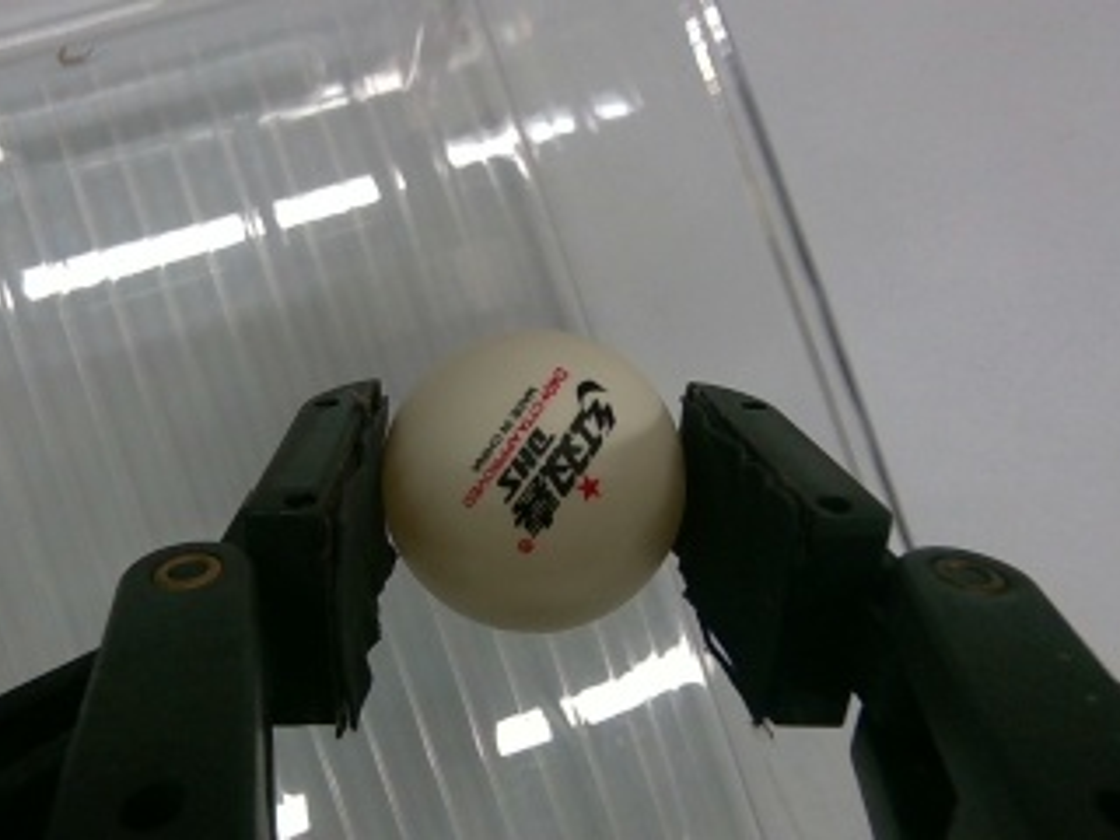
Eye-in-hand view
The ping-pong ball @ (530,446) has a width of 1.3 in.
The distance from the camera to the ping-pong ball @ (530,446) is 3.0 in.
